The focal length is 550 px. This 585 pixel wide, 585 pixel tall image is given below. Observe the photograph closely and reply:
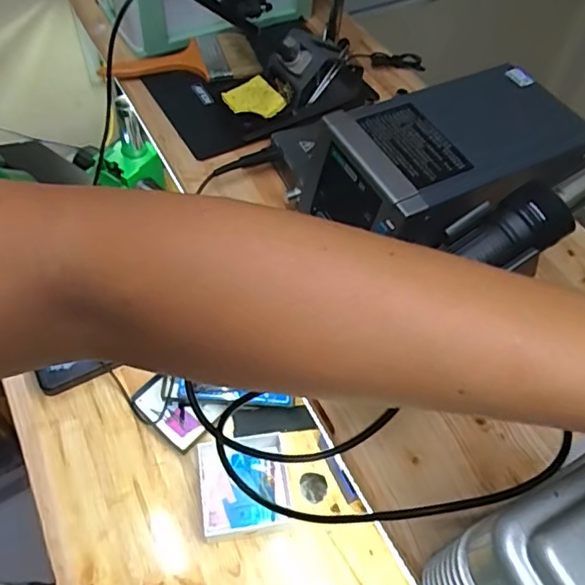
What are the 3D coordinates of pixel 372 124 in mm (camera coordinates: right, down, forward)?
(57, -119, 379)

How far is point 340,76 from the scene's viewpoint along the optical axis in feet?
1.956

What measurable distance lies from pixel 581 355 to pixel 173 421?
0.609 m

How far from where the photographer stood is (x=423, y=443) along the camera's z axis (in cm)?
42.8

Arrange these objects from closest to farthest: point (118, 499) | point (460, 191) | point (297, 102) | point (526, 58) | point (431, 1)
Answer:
1. point (460, 191)
2. point (297, 102)
3. point (118, 499)
4. point (431, 1)
5. point (526, 58)

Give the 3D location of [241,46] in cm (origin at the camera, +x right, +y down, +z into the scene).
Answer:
(-6.5, -31.2, 67.3)

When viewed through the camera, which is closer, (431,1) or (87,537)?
(87,537)

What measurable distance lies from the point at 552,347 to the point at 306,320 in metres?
0.078

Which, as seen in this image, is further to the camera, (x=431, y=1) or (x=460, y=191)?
(x=431, y=1)

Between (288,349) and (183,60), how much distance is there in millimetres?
556

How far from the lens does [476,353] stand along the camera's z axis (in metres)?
0.178

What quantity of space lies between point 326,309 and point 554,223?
22.8 cm

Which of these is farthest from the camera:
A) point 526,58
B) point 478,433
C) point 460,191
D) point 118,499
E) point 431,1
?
point 526,58

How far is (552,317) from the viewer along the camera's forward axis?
176mm

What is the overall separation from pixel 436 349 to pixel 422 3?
1154mm

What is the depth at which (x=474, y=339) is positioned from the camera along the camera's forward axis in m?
0.178

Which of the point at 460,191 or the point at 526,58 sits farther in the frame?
the point at 526,58

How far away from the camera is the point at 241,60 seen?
639 millimetres

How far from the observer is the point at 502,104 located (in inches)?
16.36

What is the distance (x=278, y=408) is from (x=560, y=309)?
579mm

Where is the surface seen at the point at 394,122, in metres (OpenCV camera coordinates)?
(0.073, -0.121, 0.382)

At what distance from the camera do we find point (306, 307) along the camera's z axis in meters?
0.186

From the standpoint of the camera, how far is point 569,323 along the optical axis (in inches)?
6.86
